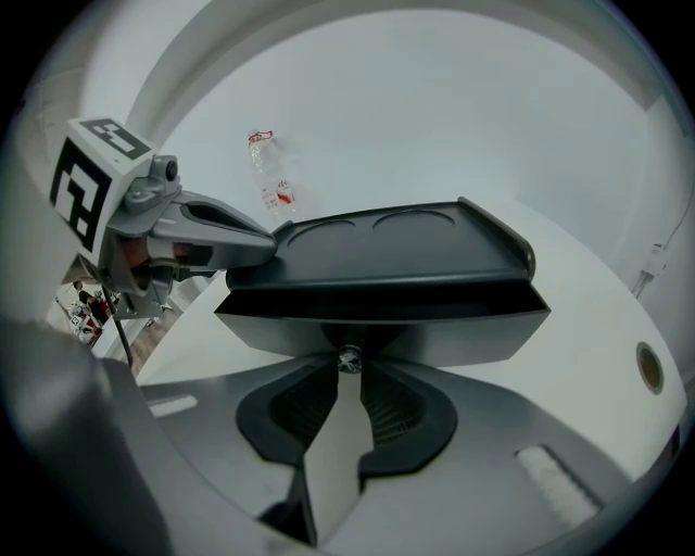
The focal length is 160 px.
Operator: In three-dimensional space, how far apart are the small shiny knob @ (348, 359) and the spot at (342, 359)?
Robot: roughly 4 mm
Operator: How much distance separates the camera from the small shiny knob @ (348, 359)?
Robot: roughly 103 mm
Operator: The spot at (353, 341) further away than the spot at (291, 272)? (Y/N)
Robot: N
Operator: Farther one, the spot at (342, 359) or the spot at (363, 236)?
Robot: the spot at (363, 236)
